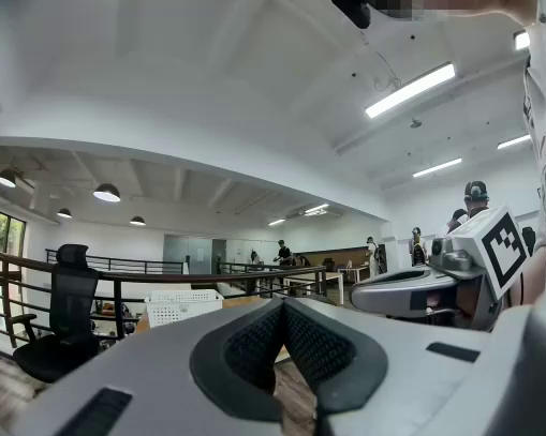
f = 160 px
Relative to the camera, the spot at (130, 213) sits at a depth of 544.0 cm.
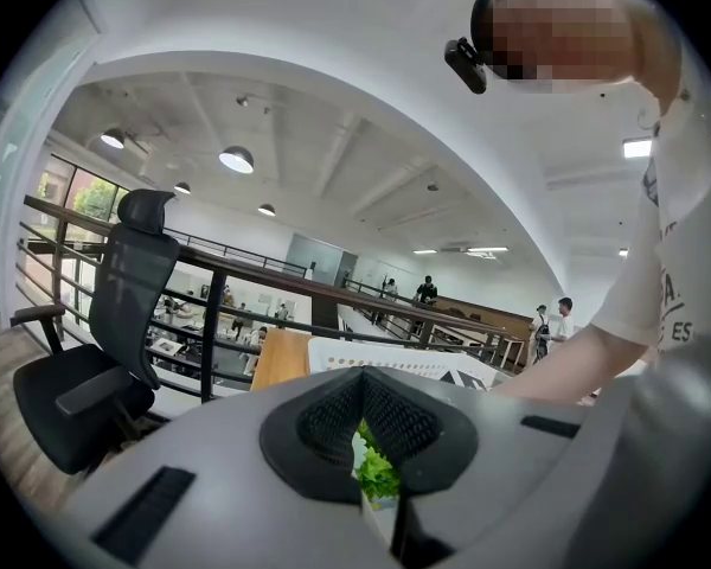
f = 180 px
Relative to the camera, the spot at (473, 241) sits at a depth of 507.9 cm.
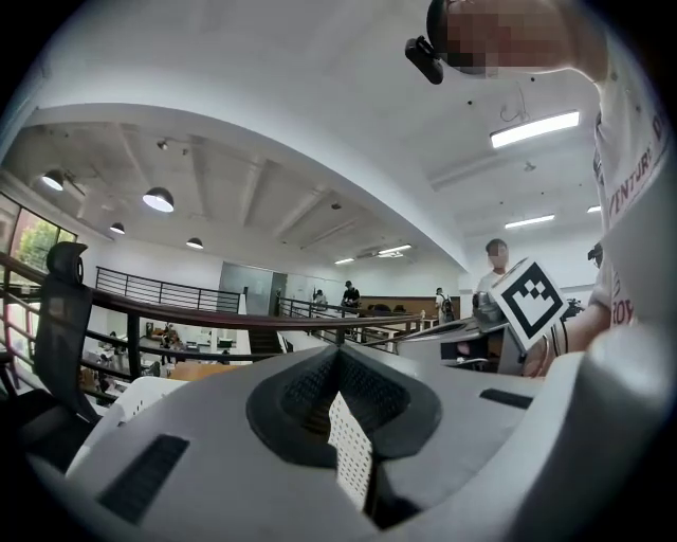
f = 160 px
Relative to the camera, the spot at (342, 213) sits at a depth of 448.1 cm.
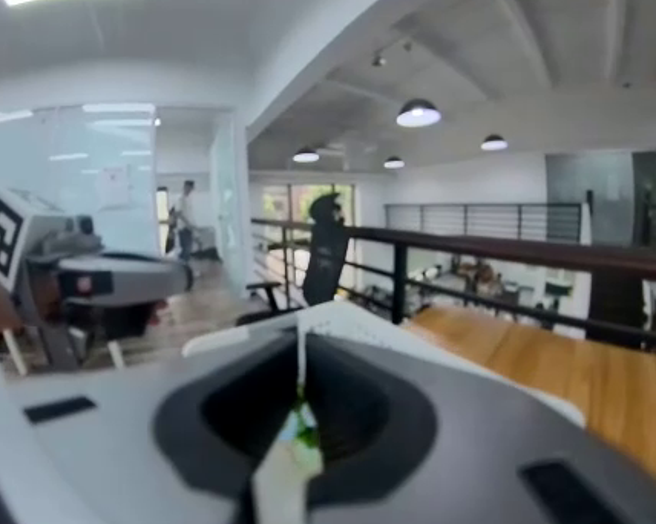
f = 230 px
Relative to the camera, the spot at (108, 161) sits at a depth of 170.7 cm.
